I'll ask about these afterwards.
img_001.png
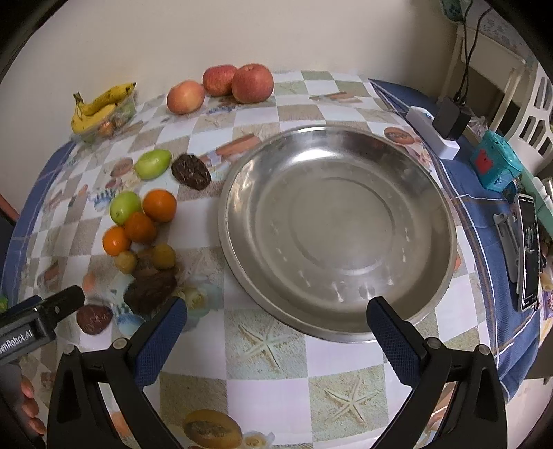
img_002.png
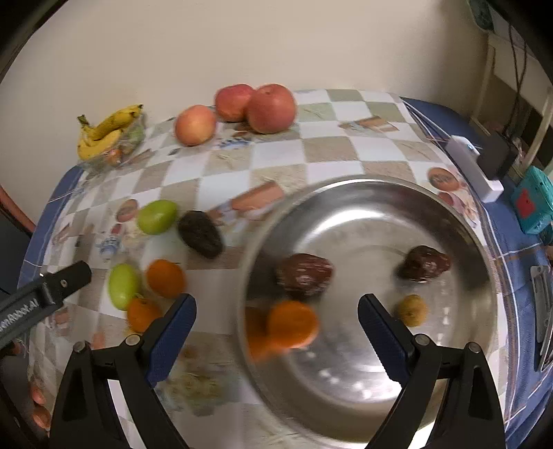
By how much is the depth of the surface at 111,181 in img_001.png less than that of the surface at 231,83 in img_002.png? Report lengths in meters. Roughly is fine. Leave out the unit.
0.09
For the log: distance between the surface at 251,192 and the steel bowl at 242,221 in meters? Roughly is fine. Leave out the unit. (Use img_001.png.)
0.04
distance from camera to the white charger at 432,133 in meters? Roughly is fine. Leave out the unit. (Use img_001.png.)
0.24
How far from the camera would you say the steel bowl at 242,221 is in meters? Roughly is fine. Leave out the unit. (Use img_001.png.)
0.19
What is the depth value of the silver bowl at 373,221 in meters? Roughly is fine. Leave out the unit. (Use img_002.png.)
0.19
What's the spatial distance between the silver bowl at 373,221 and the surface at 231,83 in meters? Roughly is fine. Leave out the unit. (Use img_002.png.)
0.39
